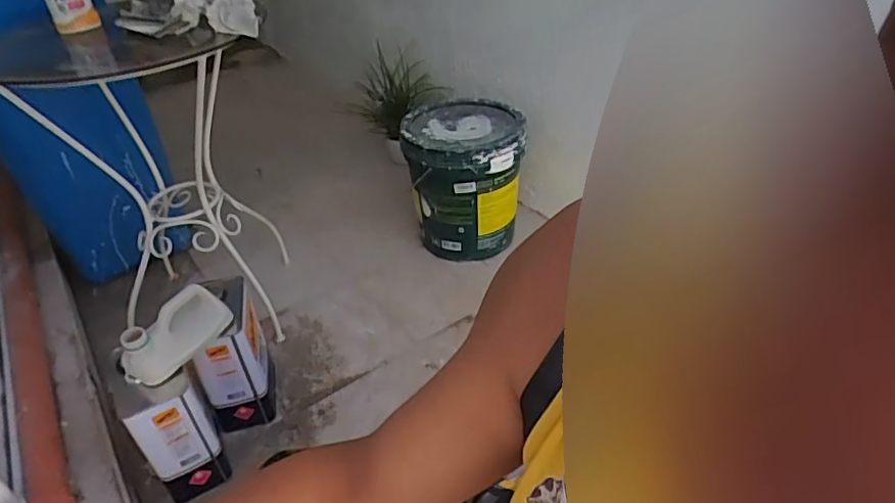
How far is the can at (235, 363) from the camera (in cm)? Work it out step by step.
Edges: (206, 280), (256, 426)
Real span: about 29.4 cm
Apparent span = sqrt((256 - 206)^2 + (426 - 280)^2) = 154 px
Focal length: about 580 px
Depth = focal length * real span / apparent span = 580 * 29.4 / 154 = 110.7 cm
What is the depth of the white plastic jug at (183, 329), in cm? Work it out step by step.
Edges: (125, 377), (219, 298)
Real span: about 19.8 cm
Apparent span = sqrt((219 - 125)^2 + (377 - 298)^2) = 123 px
Depth = focal length * real span / apparent span = 580 * 19.8 / 123 = 93.4 cm
